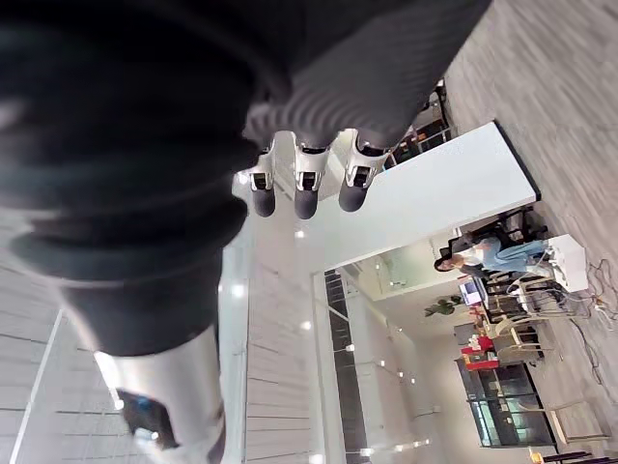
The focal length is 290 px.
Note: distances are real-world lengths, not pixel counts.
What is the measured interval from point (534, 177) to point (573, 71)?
2.316 ft

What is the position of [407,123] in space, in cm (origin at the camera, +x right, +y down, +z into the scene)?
(3.2, -3.6, 8.8)

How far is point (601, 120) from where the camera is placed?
1.20 metres

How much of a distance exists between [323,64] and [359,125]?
0.03 meters

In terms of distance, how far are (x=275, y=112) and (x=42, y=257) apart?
0.06 metres

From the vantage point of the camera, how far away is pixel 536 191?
186.5 centimetres

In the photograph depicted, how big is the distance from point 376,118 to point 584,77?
1.78 meters

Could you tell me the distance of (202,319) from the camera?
0.07 metres

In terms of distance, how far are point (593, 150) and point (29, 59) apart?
1.88 m

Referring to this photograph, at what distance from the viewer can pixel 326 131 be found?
9.0 centimetres

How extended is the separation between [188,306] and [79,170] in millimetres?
34

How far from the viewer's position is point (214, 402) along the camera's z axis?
0.08 m

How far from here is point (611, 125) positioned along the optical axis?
1.15 m

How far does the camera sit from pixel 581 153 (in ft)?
4.49

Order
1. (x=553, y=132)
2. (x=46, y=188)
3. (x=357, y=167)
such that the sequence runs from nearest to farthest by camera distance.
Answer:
(x=46, y=188) < (x=357, y=167) < (x=553, y=132)

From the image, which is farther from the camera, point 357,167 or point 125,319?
point 357,167

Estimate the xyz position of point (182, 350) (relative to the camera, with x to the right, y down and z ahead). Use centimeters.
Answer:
(-2.7, 2.4, 6.6)

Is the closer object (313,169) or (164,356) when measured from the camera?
(164,356)

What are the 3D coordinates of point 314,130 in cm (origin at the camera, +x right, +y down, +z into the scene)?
(0.4, -3.4, 8.9)

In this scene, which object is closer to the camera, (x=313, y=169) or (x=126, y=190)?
(x=126, y=190)

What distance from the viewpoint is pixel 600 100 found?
46.23 inches

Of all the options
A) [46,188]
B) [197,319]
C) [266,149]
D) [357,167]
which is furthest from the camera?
[357,167]

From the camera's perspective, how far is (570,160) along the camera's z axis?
4.818 ft
